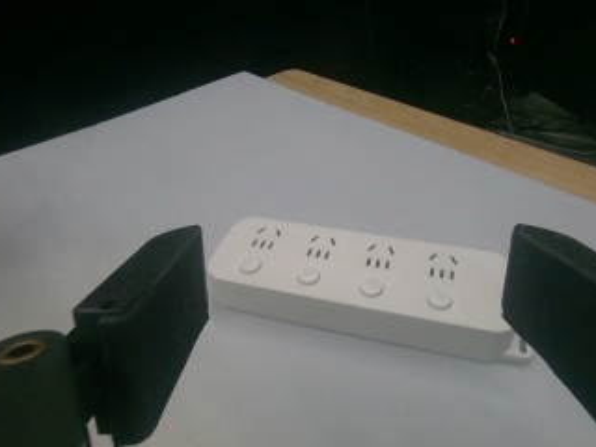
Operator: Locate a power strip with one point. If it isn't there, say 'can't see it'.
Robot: column 365, row 284
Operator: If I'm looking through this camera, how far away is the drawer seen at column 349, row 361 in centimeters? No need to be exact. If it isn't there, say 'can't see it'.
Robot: can't see it
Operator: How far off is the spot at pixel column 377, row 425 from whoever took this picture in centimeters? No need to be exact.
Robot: 22 cm
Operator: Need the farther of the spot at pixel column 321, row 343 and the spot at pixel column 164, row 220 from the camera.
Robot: the spot at pixel column 164, row 220
